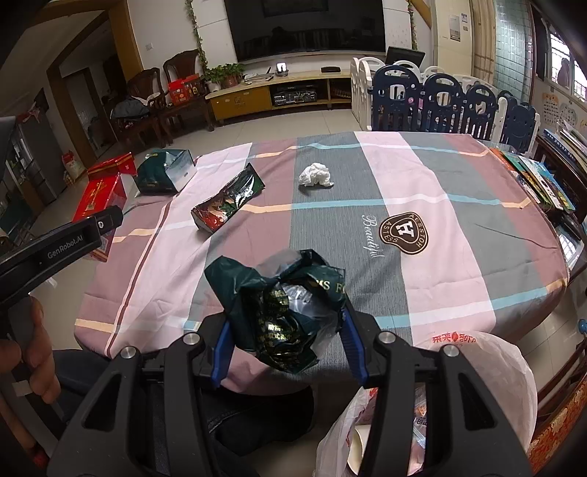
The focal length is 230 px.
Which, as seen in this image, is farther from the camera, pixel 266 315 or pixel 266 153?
pixel 266 153

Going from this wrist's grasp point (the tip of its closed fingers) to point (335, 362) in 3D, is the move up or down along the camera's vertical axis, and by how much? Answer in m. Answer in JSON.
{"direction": "down", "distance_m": 0.091}

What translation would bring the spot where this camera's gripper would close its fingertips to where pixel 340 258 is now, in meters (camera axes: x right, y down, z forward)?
(0.064, -0.010, 0.162)

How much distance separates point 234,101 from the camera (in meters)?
1.931

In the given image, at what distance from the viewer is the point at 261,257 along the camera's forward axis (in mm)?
310

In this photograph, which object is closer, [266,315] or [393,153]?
[266,315]

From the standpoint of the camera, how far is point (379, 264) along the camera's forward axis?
269 mm

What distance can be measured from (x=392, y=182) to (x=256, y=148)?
35.1cm

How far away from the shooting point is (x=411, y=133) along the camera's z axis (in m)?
0.529

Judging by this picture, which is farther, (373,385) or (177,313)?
(177,313)

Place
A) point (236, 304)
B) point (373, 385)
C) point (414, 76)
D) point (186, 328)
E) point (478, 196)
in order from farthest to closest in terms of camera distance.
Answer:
point (414, 76)
point (478, 196)
point (186, 328)
point (236, 304)
point (373, 385)

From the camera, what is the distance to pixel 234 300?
9.0cm

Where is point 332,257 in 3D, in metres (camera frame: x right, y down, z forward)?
(0.054, 0.026, 0.294)

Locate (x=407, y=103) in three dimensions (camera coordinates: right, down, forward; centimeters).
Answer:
(79.4, -91.6, 118.6)

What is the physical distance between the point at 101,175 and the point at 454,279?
0.423m

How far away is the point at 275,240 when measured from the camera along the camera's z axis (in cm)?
32.8

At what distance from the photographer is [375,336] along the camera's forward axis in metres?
0.075

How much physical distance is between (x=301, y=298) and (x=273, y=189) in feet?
1.114

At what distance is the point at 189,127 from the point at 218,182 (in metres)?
2.549

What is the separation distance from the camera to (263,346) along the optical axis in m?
0.090

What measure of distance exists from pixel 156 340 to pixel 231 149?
0.497m

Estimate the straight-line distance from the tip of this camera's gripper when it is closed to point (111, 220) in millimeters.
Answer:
152

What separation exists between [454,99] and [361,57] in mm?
1361

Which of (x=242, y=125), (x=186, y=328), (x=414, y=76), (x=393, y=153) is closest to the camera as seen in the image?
(x=186, y=328)

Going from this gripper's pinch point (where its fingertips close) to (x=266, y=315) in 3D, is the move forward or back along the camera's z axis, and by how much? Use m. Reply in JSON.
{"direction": "back", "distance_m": 0.038}

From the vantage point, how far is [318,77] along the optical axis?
179.3 centimetres

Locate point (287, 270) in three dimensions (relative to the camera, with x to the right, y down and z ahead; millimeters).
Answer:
(-2, 14, 100)
